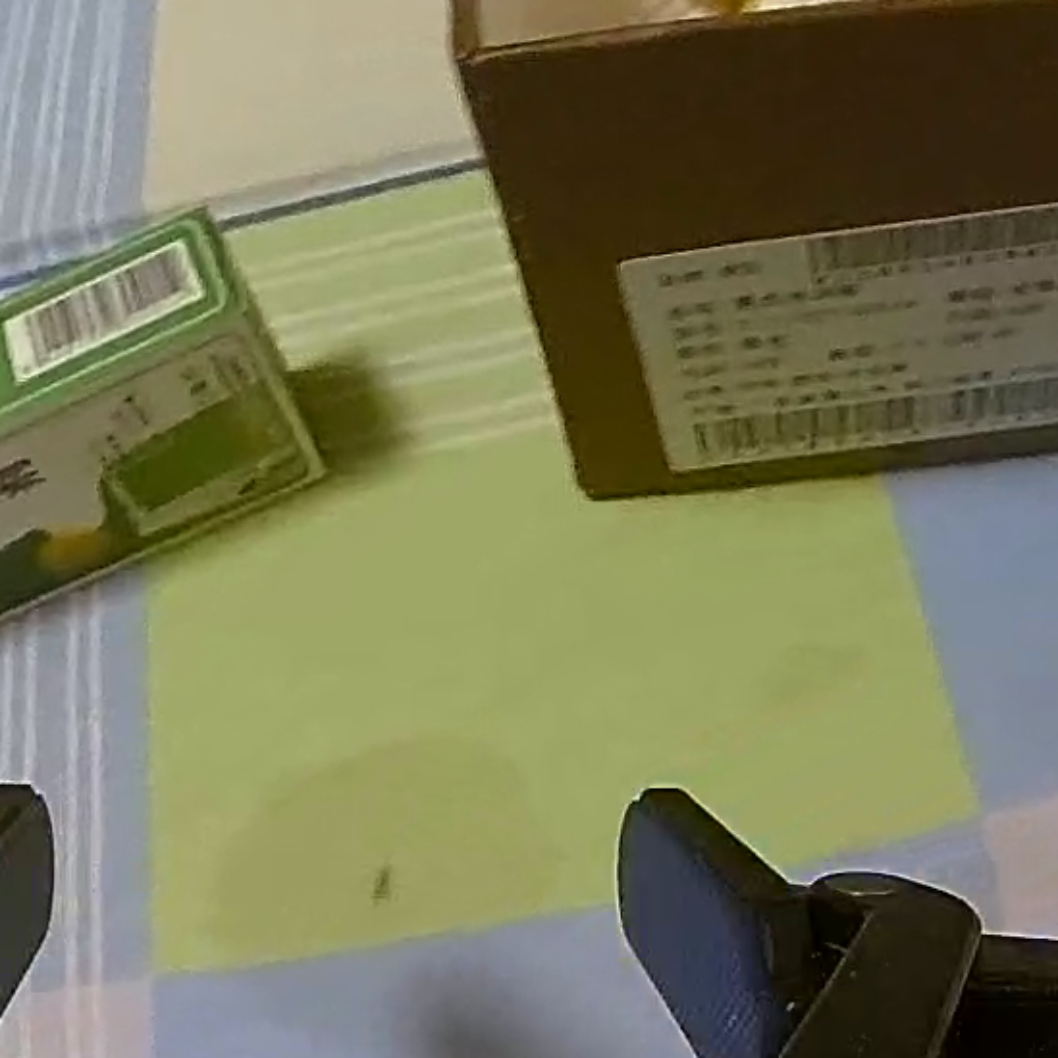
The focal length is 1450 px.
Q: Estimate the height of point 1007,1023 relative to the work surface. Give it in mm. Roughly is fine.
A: 147 millimetres
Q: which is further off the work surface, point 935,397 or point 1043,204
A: point 1043,204
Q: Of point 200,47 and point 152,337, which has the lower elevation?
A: point 200,47
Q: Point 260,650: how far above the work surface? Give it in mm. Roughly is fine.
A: 0 millimetres
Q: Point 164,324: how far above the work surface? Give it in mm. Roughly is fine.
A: 53 millimetres
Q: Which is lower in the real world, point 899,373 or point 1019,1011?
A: point 899,373
